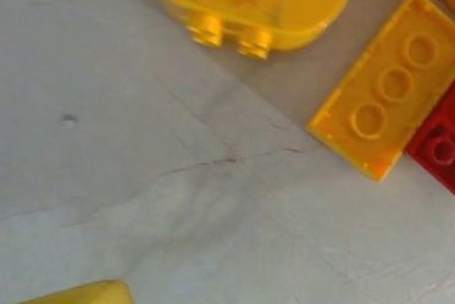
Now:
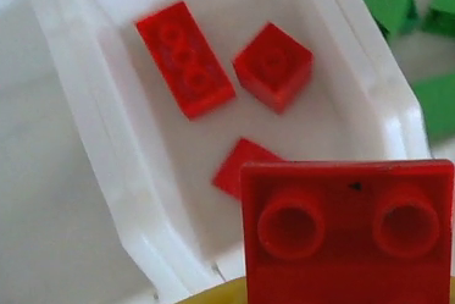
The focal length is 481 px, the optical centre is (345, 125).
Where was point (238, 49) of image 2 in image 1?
out of view
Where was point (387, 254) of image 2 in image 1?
moved
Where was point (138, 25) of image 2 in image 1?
out of view
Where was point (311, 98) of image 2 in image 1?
out of view
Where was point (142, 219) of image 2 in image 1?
out of view
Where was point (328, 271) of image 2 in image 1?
moved
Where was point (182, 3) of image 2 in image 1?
out of view
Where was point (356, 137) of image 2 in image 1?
out of view
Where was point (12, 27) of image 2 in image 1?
out of view
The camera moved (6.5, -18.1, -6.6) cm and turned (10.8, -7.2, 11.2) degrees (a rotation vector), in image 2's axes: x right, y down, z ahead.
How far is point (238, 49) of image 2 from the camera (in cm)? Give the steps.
Same point in image 1: out of view, so can't triangulate
Depth by eye ≈ 30.0 cm
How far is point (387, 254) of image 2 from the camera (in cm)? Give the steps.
Same point in image 1: it moved, so can't triangulate
Depth by eye ≈ 7.2 cm
